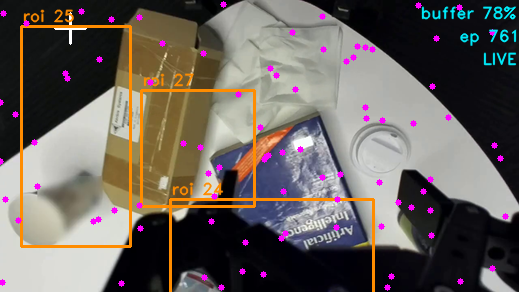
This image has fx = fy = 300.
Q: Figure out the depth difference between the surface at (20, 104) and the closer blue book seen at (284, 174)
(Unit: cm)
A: 86.2 centimeters
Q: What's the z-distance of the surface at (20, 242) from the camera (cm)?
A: 58.5 centimeters
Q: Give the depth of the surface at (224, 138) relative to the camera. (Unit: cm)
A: 49.8 centimeters
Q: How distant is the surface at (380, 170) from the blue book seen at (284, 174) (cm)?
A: 15.5 centimeters
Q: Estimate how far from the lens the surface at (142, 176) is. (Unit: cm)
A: 46.5 centimeters
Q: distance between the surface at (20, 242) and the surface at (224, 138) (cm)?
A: 46.6 centimeters
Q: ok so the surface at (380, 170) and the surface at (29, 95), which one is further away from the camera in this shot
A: The surface at (29, 95)
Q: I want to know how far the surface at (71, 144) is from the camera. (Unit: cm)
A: 52.8 centimeters
